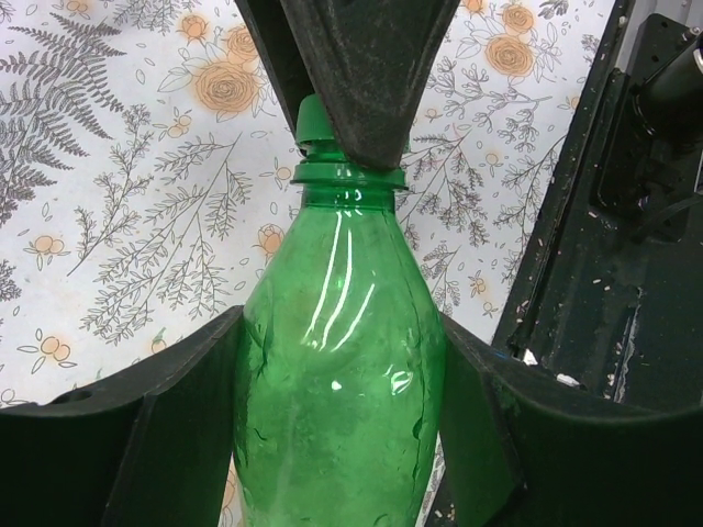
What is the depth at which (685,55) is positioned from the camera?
0.29 m

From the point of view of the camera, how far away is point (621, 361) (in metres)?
0.28

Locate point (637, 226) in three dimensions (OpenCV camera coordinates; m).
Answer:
(0.213, -0.030, 0.308)

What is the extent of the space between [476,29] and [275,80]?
0.29 metres

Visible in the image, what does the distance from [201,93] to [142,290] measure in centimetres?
14.0

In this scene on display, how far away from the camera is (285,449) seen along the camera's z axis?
98 mm

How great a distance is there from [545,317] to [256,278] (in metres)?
0.19

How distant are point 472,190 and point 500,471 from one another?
0.24m

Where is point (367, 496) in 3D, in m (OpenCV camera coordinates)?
(0.006, 0.053, 0.098)

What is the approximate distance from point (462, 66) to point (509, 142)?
0.232ft

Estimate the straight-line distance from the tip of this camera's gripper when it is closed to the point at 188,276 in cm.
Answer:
14.2

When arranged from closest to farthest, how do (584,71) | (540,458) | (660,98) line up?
(540,458)
(660,98)
(584,71)

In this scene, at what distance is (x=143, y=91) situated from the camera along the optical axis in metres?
0.29

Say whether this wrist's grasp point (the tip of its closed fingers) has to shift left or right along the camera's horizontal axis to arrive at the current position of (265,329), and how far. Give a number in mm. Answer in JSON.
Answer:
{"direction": "left", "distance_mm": 18}

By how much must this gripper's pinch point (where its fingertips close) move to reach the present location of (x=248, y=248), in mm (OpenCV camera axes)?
(-57, -30, 118)

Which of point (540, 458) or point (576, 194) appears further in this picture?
point (576, 194)

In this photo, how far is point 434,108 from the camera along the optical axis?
31.4 centimetres

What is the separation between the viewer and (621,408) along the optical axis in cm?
7.0

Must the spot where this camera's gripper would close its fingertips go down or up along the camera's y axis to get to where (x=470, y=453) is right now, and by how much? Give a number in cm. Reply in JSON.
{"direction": "down", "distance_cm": 2.5}

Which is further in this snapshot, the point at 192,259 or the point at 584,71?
the point at 584,71

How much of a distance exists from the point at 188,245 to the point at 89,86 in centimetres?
13.3

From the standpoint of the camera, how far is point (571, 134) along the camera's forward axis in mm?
324

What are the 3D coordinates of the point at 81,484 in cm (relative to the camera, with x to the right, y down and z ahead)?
(-3.5, 2.9, 5.8)

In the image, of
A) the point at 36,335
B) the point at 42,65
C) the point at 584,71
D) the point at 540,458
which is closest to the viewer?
the point at 540,458

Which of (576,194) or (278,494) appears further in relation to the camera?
(576,194)

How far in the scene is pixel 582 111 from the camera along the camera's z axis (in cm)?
33.2

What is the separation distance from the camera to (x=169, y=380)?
3.32 inches
